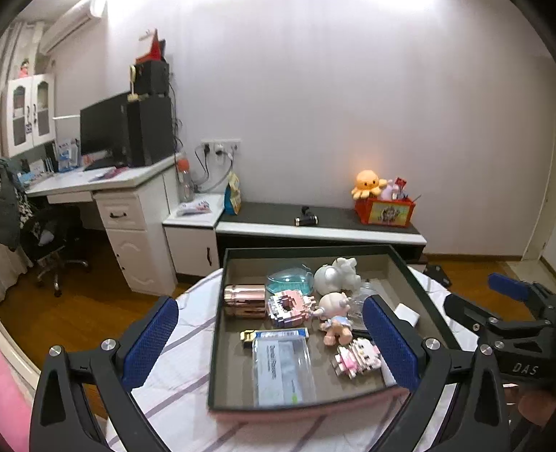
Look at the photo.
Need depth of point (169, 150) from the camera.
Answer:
1.136 m
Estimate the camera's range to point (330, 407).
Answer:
0.140 m
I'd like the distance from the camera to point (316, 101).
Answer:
1.110 m
